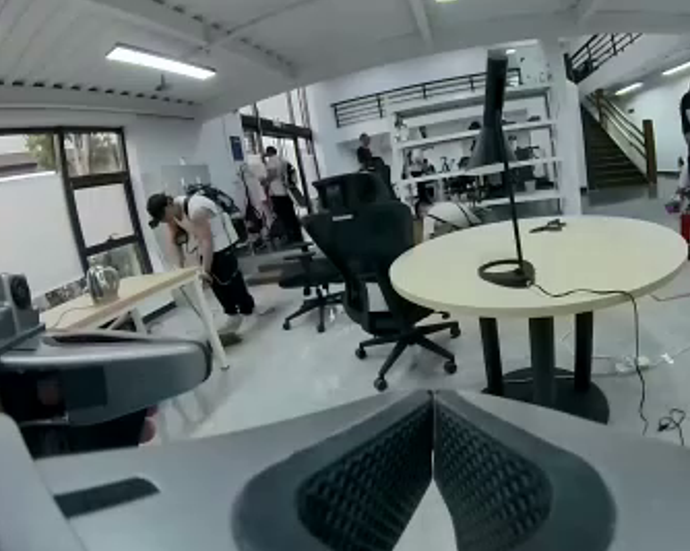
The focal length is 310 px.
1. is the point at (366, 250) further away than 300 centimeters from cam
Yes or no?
No.
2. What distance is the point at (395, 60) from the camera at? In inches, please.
142.6 inches.
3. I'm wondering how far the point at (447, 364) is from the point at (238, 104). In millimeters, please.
4956 millimeters.
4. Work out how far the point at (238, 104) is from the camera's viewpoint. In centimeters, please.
467.8 centimeters.
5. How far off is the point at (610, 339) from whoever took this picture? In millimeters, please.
1391 millimeters.
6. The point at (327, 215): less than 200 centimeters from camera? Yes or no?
Yes.
